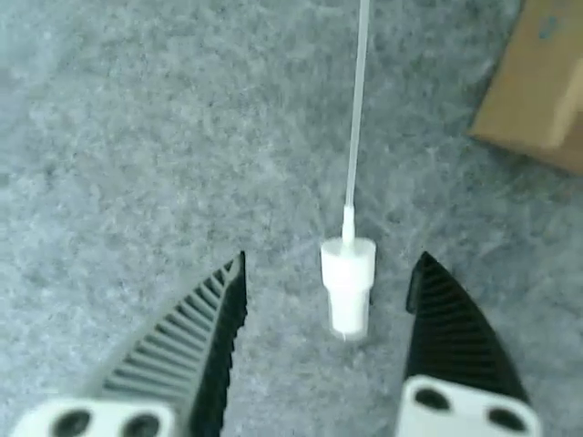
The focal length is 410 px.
less depth (the spot at (455,401) vs the spot at (63,239)) = the spot at (455,401)
depth of the spot at (8,259) = 197mm
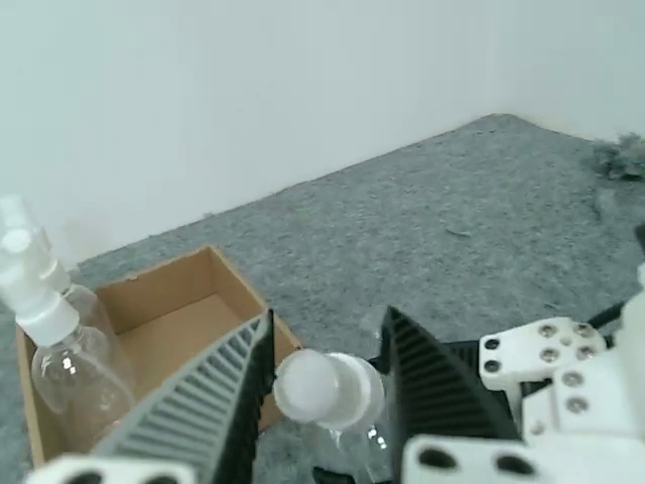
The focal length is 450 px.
less depth (the spot at (66,91) vs the spot at (448,417)) = the spot at (448,417)
depth of the spot at (149,291) = 430mm
